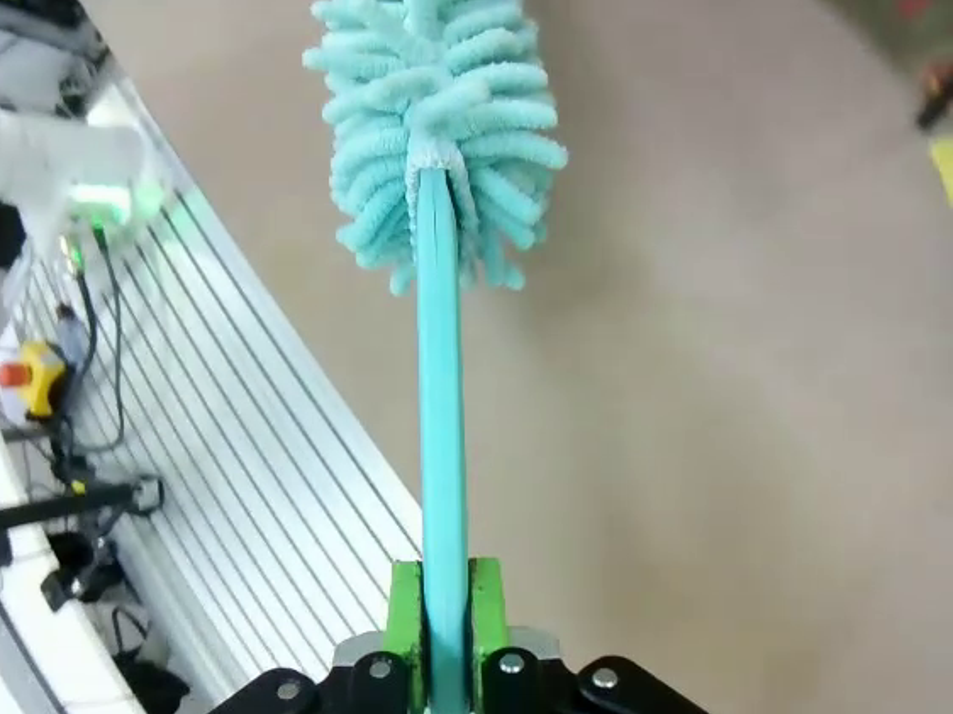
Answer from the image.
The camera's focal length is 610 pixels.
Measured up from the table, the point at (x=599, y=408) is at 0 mm.
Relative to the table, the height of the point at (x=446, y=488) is 225 mm.
